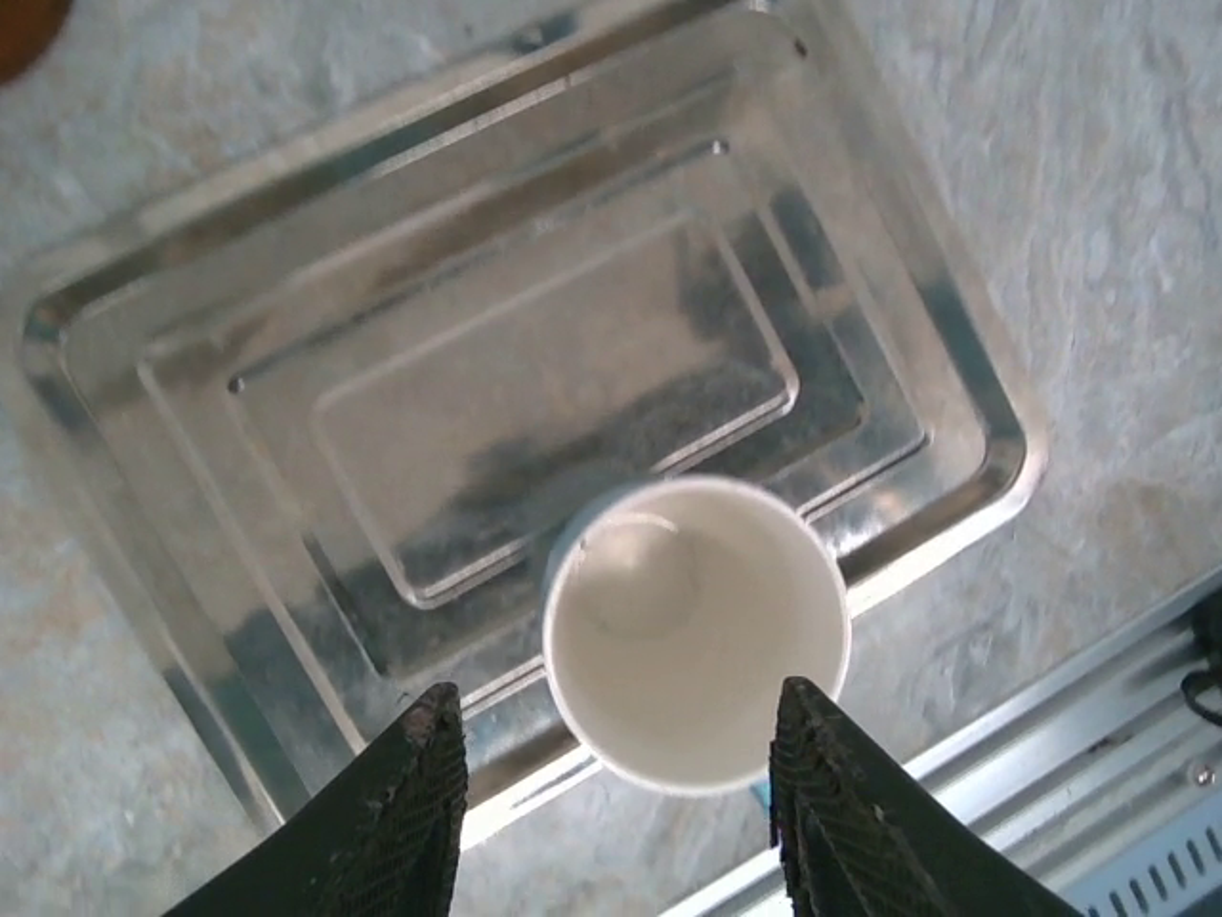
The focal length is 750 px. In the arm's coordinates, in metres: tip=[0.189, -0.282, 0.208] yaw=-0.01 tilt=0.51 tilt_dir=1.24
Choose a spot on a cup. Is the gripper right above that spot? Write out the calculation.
Cup: at (697, 631)
Spot straight below the gripper: (551, 596)
Gap right in the image ≈ 0.061 m
Gap up in the image ≈ -0.028 m
Image right, in the arm's axes = (cos(yaw), sin(yaw)) = (cos(-0.01), sin(-0.01)) = (1.000, -0.010)
Image up, in the arm's axes = (-sin(yaw), cos(yaw)) = (0.010, 1.000)
Move = gap right * image right + gap up * image up = 0.061 * (1.000, -0.010) + (-0.028) * (0.010, 1.000) = (0.061, -0.029) m
Target = tip + move = (0.189, -0.282) + (0.061, -0.029) = (0.250, -0.311) m
Length of the move = sqrt(0.061^2 + (-0.029)^2) = 0.068 m
Lined up (within 0.02 m)? 0.068 >= 0.02, so no
